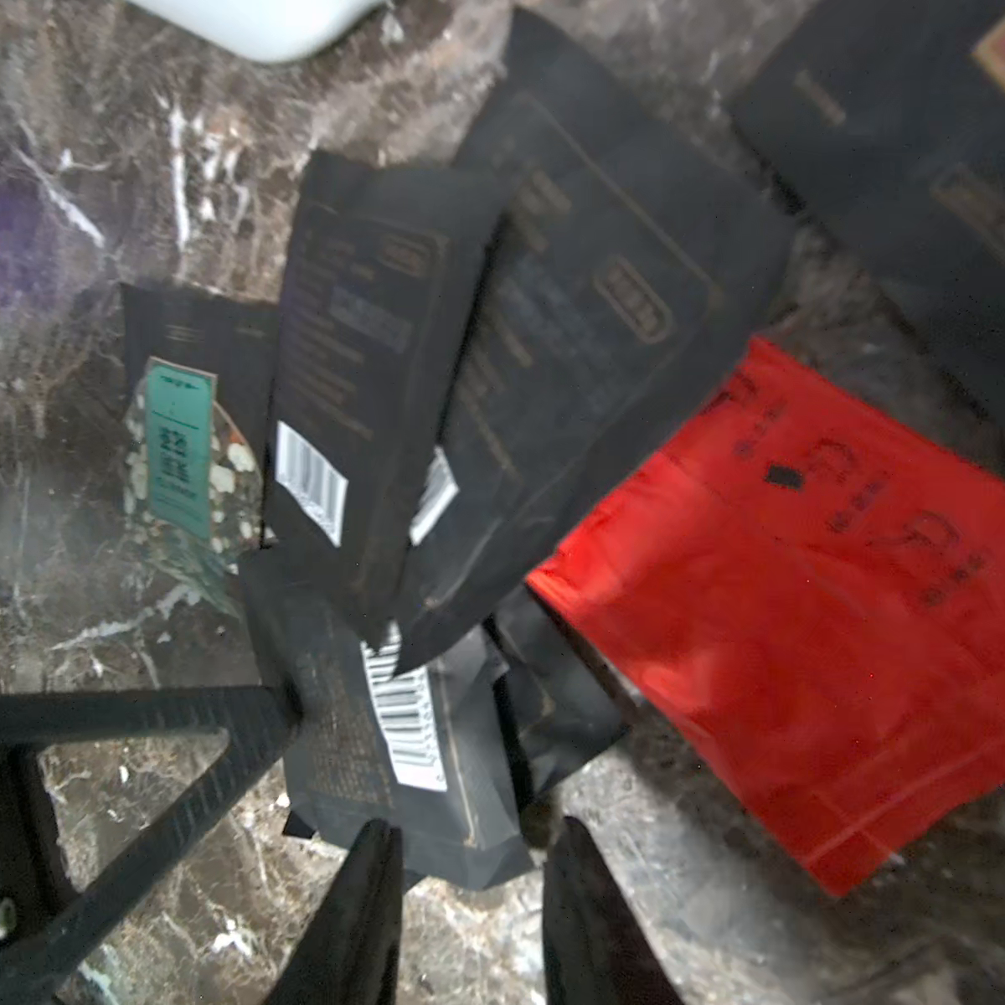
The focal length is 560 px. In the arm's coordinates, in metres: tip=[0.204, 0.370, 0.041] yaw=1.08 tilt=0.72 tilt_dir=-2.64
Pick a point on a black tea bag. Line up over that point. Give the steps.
Black tea bag: at (409, 739)
Where the gripper would land: (538, 772)
Offset right in the image ≈ -0.028 m
Offset up in the image ≈ 0.002 m
Image right, in the arm's axes = (cos(yaw), sin(yaw)) = (cos(1.08), sin(1.08)) = (0.471, 0.882)
Image up, in the arm's axes = (-sin(yaw), cos(yaw)) = (-0.882, 0.471)
Move = offset right × image right + offset up × image up = -0.028 × (0.471, 0.882) + 0.002 × (-0.882, 0.471) = (-0.015, -0.024) m
Goal = tip + move = (0.204, 0.370) + (-0.015, -0.024) = (0.189, 0.346) m
Length of the move = √((-0.015)² + (-0.024)²) = 0.028 m
Already lined up (within 0.02 m)? 0.028 ≥ 0.02, so no
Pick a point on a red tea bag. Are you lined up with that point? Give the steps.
Red tea bag: at (871, 628)
Where the gripper would land: (538, 772)
Offset right in the image ≈ 0.053 m
Offset up in the image ≈ 0.039 m
Image right, in the arm's axes = (cos(yaw), sin(yaw)) = (cos(1.08), sin(1.08)) = (0.471, 0.882)
Image up, in the arm's axes = (-sin(yaw), cos(yaw)) = (-0.882, 0.471)
Move = offset right × image right + offset up × image up = 0.053 × (0.471, 0.882) + 0.039 × (-0.882, 0.471) = (-0.009, 0.065) m
Goal = tip + move = (0.204, 0.370) + (-0.009, 0.065) = (0.195, 0.435) m
Length of the move = √((-0.009)² + 0.065²) = 0.066 m
Lined up (within 0.02 m)? 0.066 ≥ 0.02, so no
